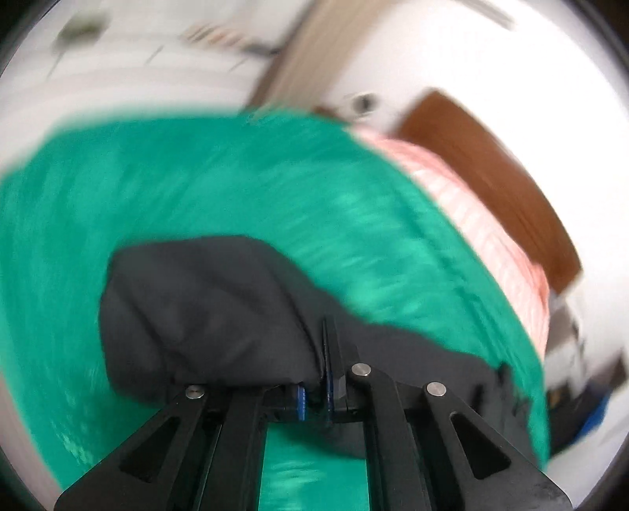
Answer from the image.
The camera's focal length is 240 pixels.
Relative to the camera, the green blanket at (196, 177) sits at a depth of 0.299 m.
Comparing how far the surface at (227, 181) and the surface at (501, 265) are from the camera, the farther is the surface at (501, 265).
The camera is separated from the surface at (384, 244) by 0.435 m.
